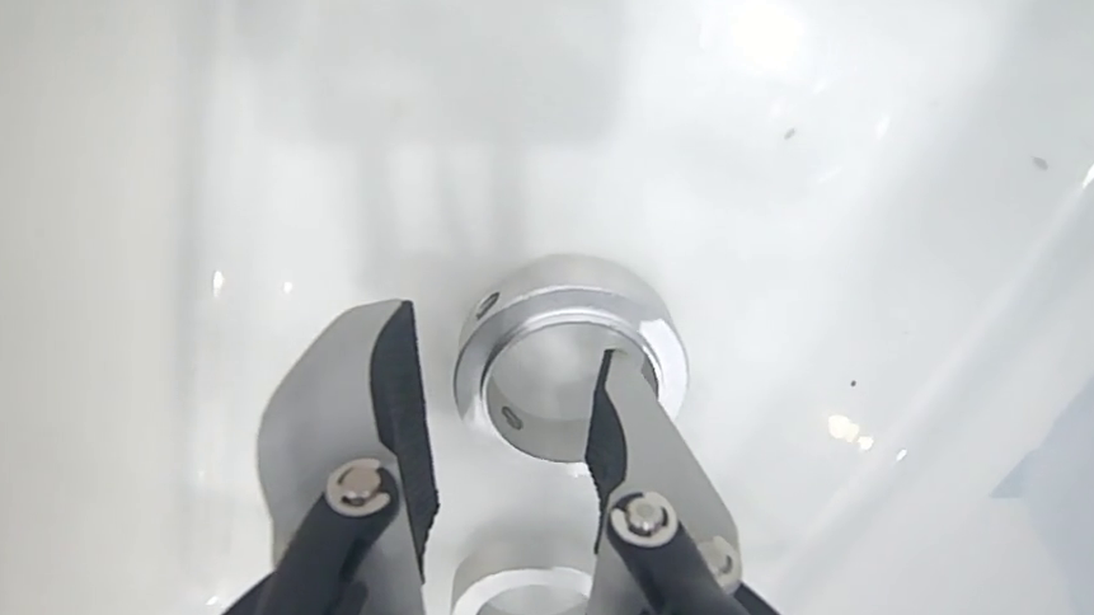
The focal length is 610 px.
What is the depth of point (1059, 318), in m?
0.13
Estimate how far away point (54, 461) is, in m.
0.16
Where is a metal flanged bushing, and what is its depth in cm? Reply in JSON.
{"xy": [536, 339], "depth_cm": 12.9}
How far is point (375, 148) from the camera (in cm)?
11.5
